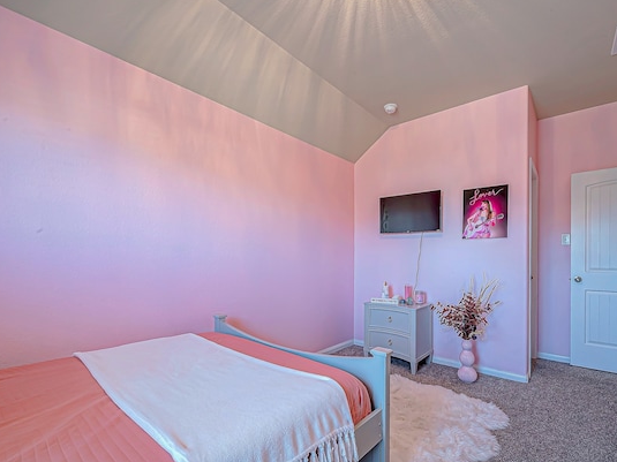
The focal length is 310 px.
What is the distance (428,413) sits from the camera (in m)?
2.08

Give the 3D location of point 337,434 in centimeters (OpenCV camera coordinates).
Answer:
(11, 77, 115)

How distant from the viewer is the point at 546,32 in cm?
196

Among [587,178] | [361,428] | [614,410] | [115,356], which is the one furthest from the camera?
[587,178]

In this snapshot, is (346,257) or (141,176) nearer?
(141,176)

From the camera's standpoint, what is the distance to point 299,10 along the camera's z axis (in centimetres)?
190

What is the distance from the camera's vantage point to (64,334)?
1.76 metres

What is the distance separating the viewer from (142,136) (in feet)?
6.83

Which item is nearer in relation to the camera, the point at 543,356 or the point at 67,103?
the point at 67,103

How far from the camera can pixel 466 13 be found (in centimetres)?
185

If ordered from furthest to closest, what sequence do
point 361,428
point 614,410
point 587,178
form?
point 587,178 > point 614,410 > point 361,428

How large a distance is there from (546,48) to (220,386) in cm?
299

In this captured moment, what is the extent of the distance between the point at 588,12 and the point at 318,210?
8.29 ft

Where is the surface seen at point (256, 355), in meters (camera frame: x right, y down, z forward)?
(-0.27, 0.66, 1.65)

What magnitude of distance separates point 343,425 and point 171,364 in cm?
87

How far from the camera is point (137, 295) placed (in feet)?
6.65

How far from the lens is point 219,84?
2.36 m

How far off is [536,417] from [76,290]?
3.00 metres

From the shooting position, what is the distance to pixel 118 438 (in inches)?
36.8

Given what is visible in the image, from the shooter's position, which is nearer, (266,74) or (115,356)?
(115,356)

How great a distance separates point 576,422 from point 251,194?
2.88 meters

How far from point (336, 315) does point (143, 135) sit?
8.42 feet

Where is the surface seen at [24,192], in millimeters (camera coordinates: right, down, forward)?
(-1438, -196, 1669)
